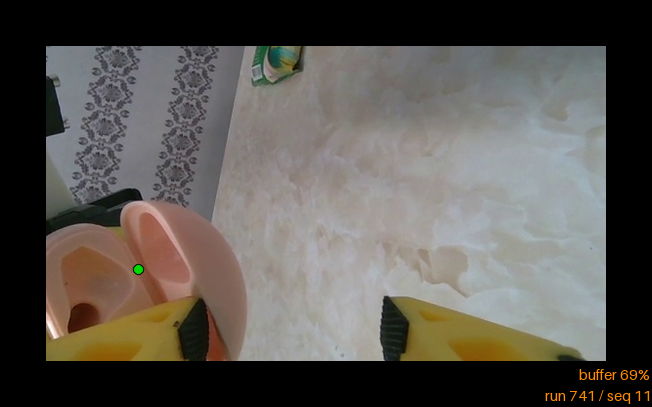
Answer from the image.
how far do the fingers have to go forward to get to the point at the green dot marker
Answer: 1.3 cm.
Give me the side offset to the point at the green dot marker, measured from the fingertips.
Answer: Left 4.2 cm.
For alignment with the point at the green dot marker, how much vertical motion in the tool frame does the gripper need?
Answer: Up 0.4 cm.
